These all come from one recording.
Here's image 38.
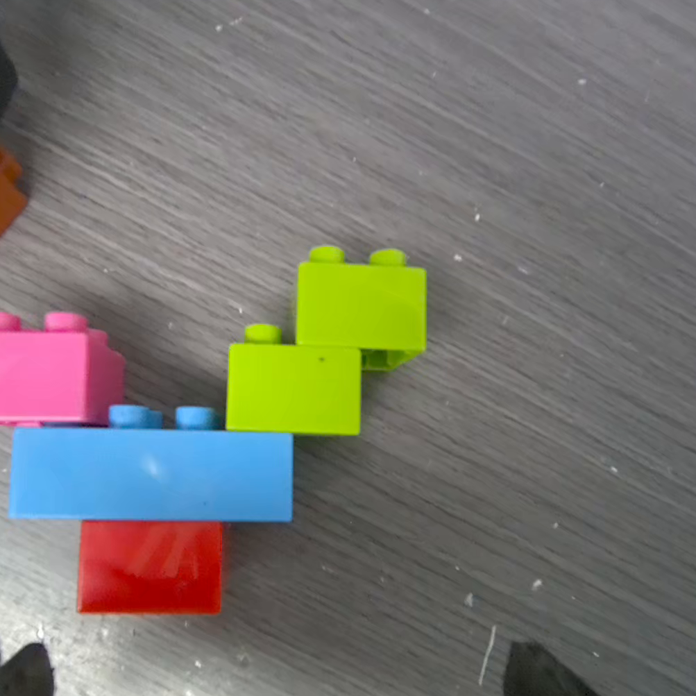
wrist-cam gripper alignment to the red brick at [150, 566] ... 0.034m to the left, 0.009m up
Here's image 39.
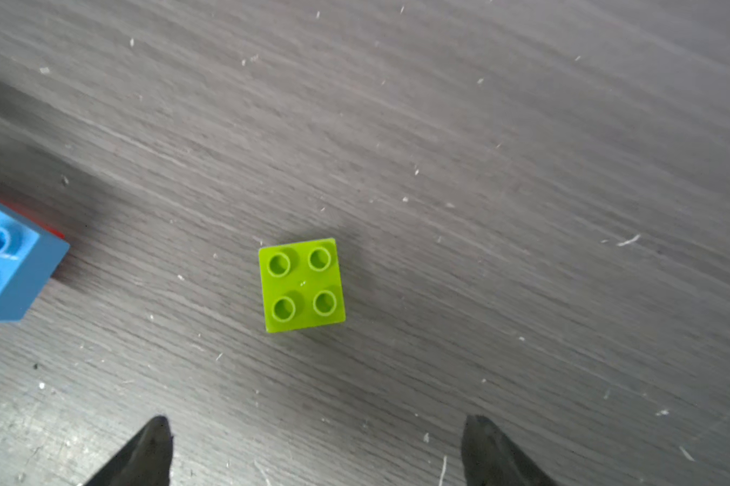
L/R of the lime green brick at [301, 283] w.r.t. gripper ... left
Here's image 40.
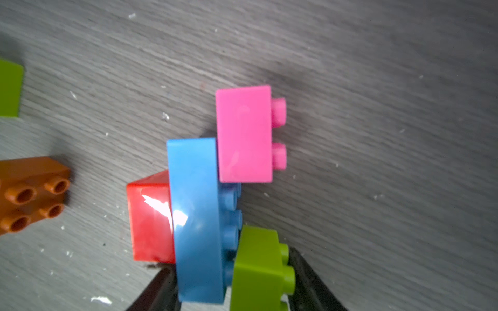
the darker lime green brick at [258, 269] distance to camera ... 0.062m
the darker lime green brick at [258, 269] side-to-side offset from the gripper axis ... 0.005m to the right
